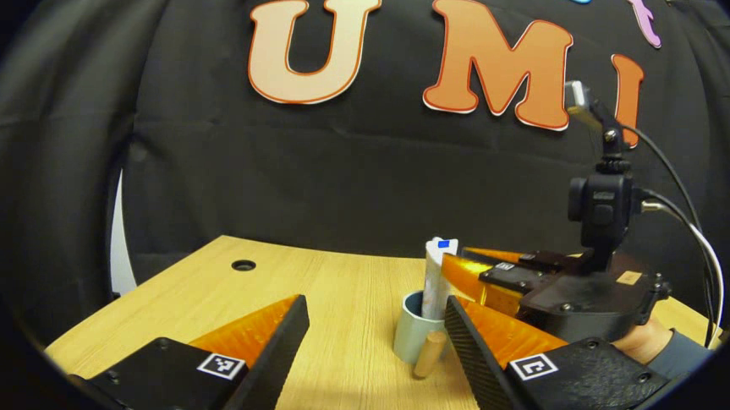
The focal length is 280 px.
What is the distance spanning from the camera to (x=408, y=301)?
0.330 metres

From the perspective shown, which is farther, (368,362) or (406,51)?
(406,51)

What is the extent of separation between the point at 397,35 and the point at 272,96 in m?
0.342

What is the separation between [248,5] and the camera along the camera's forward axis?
48.7 cm

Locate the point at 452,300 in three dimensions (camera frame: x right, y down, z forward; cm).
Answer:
(5.1, 6.6, 14.6)

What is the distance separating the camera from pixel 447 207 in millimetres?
645

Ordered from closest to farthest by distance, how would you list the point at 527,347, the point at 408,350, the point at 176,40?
the point at 527,347 < the point at 408,350 < the point at 176,40

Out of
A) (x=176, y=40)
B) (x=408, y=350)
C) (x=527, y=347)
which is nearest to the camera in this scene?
(x=527, y=347)

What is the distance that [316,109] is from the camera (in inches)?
22.93

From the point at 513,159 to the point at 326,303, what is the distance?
565mm

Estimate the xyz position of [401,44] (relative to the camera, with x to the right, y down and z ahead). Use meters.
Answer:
(0.080, -0.414, 0.511)

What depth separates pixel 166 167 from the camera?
58.7 centimetres

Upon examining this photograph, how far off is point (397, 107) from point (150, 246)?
0.838 meters

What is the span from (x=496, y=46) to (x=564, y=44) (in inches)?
9.14

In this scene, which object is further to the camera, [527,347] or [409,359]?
[409,359]

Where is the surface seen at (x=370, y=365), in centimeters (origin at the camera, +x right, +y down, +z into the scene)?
(0.4, 26.3, 32.5)

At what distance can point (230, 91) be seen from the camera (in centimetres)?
57.7

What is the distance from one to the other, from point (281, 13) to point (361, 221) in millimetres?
651

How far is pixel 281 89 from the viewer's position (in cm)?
56.9

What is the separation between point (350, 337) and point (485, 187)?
490 millimetres

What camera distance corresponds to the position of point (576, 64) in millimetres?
456

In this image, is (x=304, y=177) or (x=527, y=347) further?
(x=304, y=177)

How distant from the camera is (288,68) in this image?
21.66 inches
